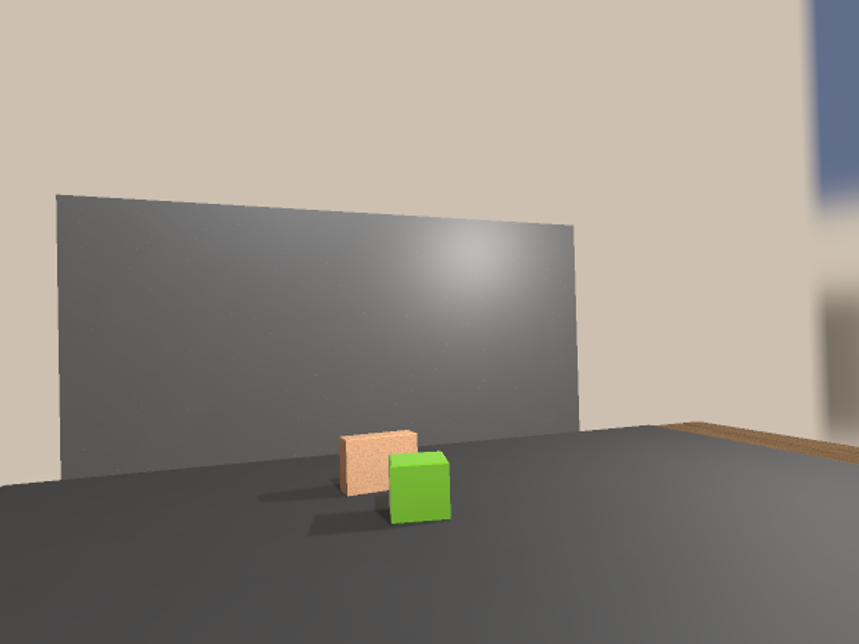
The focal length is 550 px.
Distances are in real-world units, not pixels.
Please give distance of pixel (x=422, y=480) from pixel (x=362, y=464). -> About 10.5 cm.
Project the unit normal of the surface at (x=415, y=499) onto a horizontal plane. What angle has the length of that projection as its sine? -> About 90°.
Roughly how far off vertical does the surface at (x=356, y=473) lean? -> About 0°.
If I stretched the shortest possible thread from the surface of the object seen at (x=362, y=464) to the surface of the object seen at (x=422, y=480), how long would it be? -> About 5.3 cm.
